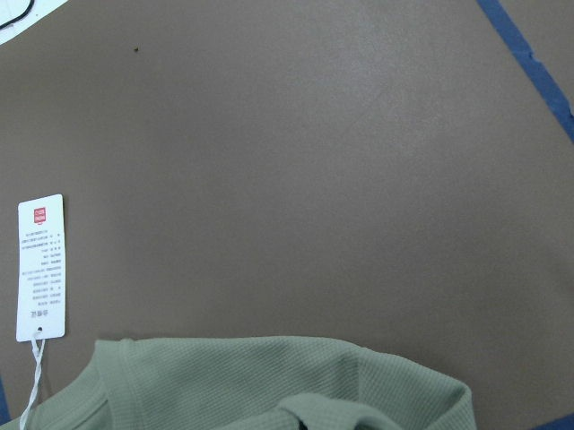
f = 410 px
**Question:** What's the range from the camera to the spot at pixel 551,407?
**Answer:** 201 millimeters

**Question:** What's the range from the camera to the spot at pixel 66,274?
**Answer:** 287 millimeters

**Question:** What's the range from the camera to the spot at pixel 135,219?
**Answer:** 280 millimeters

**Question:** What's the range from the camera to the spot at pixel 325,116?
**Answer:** 258 millimeters

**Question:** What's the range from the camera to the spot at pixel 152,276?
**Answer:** 269 millimeters

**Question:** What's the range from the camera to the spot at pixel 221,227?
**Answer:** 263 millimeters

